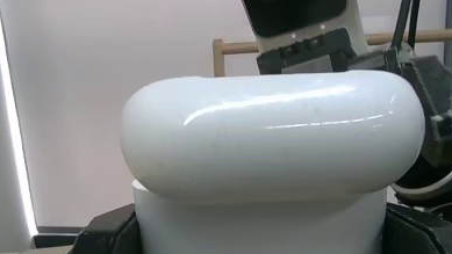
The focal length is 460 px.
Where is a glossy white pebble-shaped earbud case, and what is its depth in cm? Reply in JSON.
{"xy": [263, 173], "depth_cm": 7.5}
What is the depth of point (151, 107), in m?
0.077
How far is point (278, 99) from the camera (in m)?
0.076
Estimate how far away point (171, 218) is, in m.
0.087
